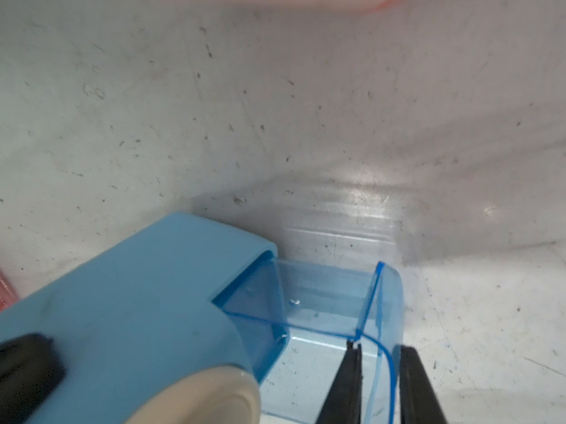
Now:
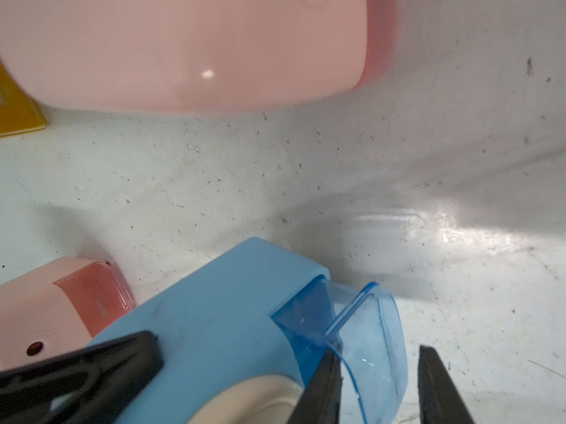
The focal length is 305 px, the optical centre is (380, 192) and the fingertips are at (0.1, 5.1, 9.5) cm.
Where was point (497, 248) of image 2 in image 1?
[512, 242]
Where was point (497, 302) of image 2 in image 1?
[502, 300]
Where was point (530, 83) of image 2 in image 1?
out of view
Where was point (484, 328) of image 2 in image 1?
[482, 327]
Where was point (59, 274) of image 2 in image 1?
out of view
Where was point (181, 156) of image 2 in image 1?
[75, 102]
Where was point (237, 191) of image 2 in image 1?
[167, 158]
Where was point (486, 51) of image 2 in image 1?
out of view
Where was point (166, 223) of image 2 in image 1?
[57, 197]
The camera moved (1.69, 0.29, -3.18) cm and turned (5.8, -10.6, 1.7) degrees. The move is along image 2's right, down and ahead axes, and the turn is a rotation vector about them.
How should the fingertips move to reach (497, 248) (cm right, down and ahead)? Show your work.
Same point in image 1: (512, 242)
Lens distortion: small
Corrected for the turn = (512, 242) rotated by (-5.8, 10.6, -1.7) degrees = (592, 276)
Shift in x = 592 - 497 = 95 px
Pixels from centre = 592 - 380 = 212 px
Depth = (focal length * move right - pixels from centre * move ahead) / shift = (305 * 1.69 - 212 * (-3.18)) / 95 = (515.45 - (-674.16)) / 95 = 1189.61 / 95 = 12.5 cm
Right of the camera = (x - centre x) * depth / focal length = (497 - 380) * 12.5 / 305 = 4.8 cm
Down from the camera = (y - centre y) * depth / focal length = (248 - 192) * 12.5 / 305 = 2.3 cm
From the fingertips = (right, down, depth) - fingertips = (4.8, 2.3, 12.5) - (0.1, 5.1, 9.5) = (4.7, -2.8, 3.0) cm
Between the fingers? no
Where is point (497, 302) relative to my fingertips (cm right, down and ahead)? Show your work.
Same point in image 1: (502, 300)
Lens distortion: small
Corrected for the turn = (502, 300) rotated by (-5.8, 10.6, -1.7) degrees = (586, 345)
Shift in x = 586 - 497 = 89 px
Pixels from centre = 586 - 380 = 206 px
Depth = (focal length * move right - pixels from centre * move ahead) / shift = (305 * 1.69 - 206 * (-3.18)) / 89 = (515.45 - (-655.08)) / 89 = 1170.53 / 89 = 13.2 cm
Right of the camera ~ 5.0 cm
Down from the camera ~ 4.4 cm
From the fingertips = (right, down, depth) - fingertips = (5.0, 4.4, 13.2) - (0.1, 5.1, 9.5) = (4.9, -0.7, 3.7) cm
Between the fingers? no
